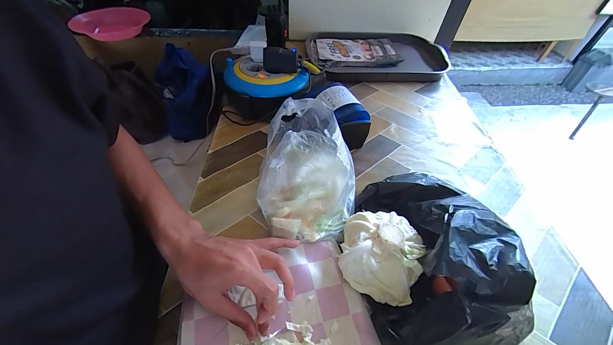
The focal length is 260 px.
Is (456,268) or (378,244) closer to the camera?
(456,268)

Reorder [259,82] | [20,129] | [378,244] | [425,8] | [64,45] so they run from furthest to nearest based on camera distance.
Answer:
[425,8] → [259,82] → [378,244] → [64,45] → [20,129]

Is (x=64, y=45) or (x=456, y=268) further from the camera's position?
(x=456, y=268)

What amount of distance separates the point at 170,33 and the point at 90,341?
0.89m

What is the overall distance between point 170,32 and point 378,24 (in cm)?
67.9

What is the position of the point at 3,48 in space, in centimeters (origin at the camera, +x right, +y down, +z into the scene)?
(-17.9, -7.3, 15.2)

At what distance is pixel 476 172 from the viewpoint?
0.50m

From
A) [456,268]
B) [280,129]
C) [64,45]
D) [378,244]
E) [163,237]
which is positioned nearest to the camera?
[64,45]

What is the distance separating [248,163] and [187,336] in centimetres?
27.8

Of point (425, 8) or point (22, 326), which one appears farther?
point (425, 8)

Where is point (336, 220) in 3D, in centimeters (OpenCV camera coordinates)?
(4.6, 7.2, 38.8)

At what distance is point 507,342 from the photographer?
10.93 inches

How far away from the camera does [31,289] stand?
16.5 cm

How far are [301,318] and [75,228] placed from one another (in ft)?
0.79

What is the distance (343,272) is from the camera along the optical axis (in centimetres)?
32.6

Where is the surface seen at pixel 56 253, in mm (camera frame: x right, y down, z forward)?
(-172, 56, 178)

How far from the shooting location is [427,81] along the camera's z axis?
724 mm

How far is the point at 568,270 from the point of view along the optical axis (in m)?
0.38

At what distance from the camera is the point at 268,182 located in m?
0.38

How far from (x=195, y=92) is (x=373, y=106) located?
18.48 inches

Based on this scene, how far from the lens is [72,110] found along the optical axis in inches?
7.30

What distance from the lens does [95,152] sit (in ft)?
0.65

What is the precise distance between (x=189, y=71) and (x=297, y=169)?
0.49m
